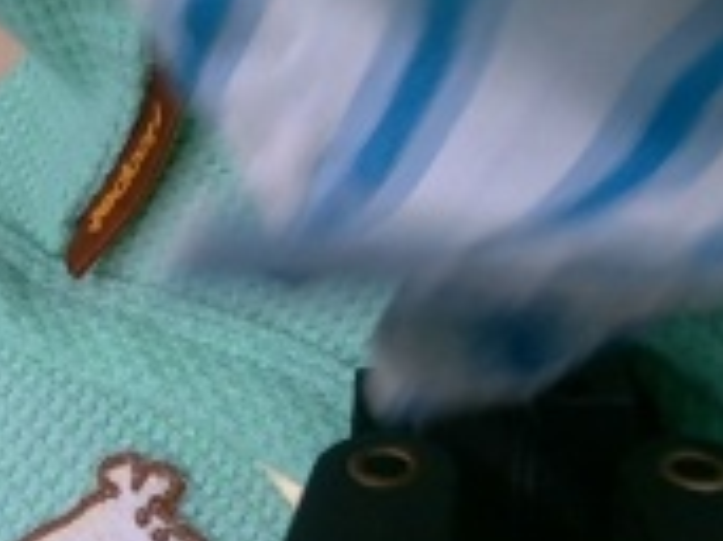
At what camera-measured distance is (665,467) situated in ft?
0.227

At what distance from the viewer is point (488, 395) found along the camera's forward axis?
3.03 inches

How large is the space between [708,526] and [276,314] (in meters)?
0.051

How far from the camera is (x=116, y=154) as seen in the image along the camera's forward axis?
0.384 ft

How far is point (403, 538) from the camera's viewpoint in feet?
0.203

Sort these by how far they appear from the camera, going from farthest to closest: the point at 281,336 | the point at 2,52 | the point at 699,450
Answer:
the point at 2,52
the point at 281,336
the point at 699,450

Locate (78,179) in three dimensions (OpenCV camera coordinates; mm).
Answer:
(-36, -12, 117)

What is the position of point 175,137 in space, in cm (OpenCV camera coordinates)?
(-2.4, -1.7, 11.9)

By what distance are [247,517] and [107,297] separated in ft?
0.099

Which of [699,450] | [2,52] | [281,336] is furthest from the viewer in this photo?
[2,52]

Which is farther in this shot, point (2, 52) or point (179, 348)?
point (2, 52)

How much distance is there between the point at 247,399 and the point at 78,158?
0.148ft

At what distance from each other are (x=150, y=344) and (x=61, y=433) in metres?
0.029

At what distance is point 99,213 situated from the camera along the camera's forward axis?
0.112 metres

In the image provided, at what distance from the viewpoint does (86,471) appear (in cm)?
11.8

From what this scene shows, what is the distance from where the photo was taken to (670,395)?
90 millimetres

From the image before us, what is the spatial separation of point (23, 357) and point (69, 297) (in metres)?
0.015

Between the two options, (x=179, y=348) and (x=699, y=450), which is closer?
(x=699, y=450)

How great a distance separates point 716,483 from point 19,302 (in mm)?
95

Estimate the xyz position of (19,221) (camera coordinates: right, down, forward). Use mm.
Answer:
(-44, -6, 120)

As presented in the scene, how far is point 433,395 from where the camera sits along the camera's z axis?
0.079 meters

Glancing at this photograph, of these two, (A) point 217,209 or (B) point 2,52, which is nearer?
(A) point 217,209

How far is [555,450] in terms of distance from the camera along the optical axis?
0.074m
